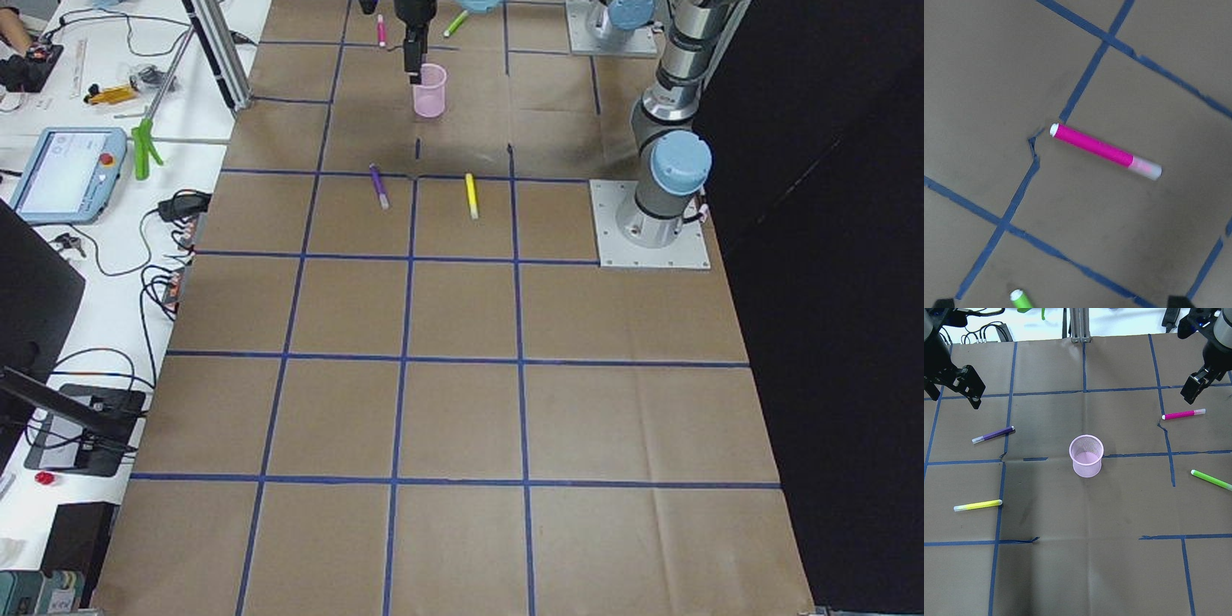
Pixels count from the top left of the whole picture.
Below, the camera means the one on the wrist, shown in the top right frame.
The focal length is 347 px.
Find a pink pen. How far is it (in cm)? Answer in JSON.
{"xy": [1105, 151], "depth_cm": 37.7}
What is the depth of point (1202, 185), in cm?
39.4
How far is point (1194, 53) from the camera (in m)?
0.38
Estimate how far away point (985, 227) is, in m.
0.38
